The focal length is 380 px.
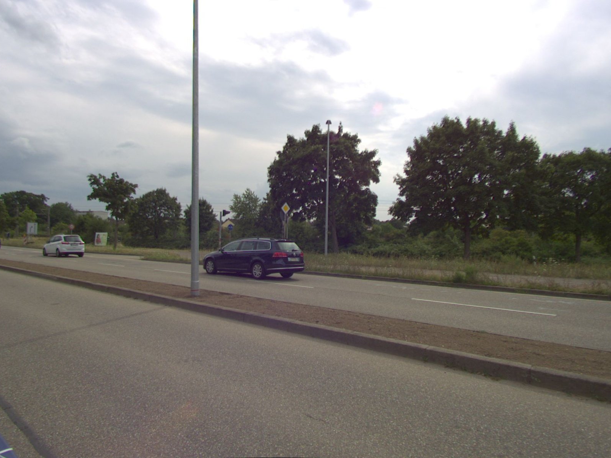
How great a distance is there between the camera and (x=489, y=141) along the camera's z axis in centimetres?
3176

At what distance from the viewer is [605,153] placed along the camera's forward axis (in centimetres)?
3493

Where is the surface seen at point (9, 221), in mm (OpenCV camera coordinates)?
(-48319, -1131, 58699)

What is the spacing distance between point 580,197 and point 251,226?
159 feet

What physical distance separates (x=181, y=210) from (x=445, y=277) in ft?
228

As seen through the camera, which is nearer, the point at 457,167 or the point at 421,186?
the point at 457,167

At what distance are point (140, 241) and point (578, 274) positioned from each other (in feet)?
230

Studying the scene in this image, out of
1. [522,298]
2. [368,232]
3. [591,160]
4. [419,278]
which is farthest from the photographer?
[368,232]

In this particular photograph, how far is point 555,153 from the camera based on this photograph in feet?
121

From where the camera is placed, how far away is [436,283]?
13.5m

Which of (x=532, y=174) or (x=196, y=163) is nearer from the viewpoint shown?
(x=196, y=163)

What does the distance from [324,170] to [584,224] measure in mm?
22545

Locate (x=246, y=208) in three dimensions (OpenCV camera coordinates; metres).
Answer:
(-11.46, -3.93, 73.52)

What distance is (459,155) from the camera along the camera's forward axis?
3190 centimetres

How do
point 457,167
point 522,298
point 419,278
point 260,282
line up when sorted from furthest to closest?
point 457,167, point 419,278, point 260,282, point 522,298

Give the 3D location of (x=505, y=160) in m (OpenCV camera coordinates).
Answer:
(15.68, -5.28, 31.36)

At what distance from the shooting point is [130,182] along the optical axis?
132 feet

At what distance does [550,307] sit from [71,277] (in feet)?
40.0

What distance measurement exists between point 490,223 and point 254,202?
4531 cm

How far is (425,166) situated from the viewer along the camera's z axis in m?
32.3

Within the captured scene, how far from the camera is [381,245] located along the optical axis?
69891 mm

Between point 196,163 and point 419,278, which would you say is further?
point 419,278

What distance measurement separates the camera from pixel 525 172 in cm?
3099
